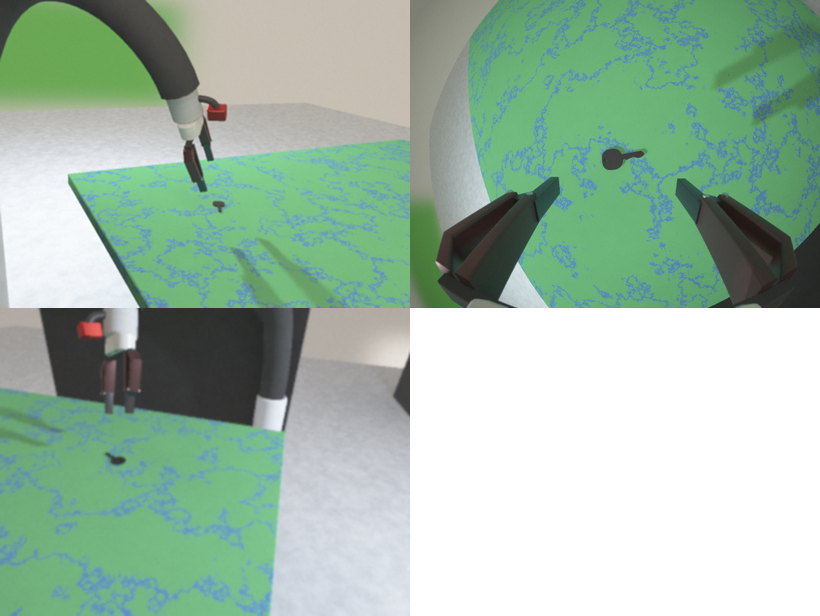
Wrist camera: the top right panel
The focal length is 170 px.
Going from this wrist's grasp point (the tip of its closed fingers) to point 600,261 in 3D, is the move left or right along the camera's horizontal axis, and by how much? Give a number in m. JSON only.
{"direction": "left", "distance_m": 0.024}

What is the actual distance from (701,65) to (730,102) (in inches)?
2.50

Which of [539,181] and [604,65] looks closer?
[604,65]

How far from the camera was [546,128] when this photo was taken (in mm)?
275

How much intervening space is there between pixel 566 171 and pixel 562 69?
178 mm

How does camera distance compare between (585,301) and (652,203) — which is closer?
(652,203)

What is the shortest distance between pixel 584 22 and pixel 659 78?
7.98 inches

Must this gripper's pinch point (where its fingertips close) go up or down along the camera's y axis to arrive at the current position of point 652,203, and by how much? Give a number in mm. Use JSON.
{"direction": "down", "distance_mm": 34}

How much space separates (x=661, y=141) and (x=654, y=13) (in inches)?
8.62

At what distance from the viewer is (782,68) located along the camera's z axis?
0.475 ft

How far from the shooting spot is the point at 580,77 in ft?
0.85

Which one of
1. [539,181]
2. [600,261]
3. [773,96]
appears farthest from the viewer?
[539,181]

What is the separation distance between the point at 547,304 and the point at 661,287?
0.26m

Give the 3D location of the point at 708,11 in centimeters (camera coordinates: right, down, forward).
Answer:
(15.1, -22.9, 18.7)

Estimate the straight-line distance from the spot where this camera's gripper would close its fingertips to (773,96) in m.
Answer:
0.23

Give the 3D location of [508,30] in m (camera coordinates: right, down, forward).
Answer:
(-0.344, -0.398, 0.390)

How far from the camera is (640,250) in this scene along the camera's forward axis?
20.6 cm

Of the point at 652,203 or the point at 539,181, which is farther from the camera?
the point at 539,181

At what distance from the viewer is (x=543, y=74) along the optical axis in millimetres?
292

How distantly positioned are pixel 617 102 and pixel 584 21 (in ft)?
0.67

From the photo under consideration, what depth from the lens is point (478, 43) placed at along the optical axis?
0.50 m

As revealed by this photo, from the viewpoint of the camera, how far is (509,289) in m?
1.21

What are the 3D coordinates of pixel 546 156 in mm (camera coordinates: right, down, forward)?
(-111, 5, 271)

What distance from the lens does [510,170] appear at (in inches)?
12.03

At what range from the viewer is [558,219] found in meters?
0.26

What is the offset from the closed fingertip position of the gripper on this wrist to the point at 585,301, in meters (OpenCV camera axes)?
(-0.054, 0.235, 0.091)

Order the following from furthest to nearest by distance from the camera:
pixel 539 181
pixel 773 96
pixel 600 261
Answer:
1. pixel 539 181
2. pixel 600 261
3. pixel 773 96
